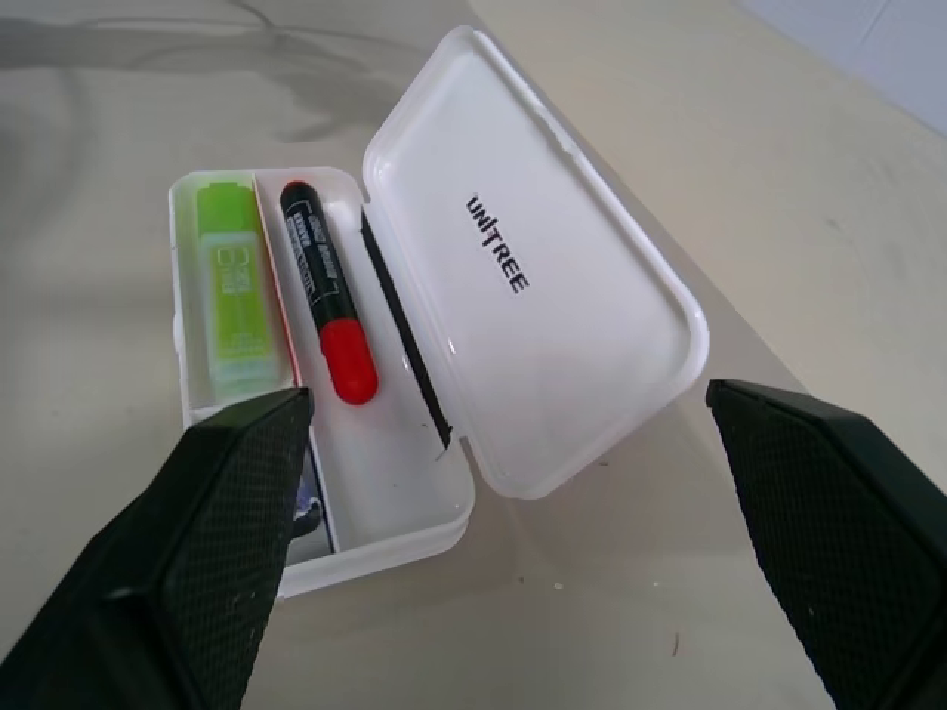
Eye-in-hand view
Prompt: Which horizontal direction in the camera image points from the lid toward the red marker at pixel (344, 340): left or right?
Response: Left.

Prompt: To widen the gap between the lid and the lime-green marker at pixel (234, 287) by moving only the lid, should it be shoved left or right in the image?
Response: Right.

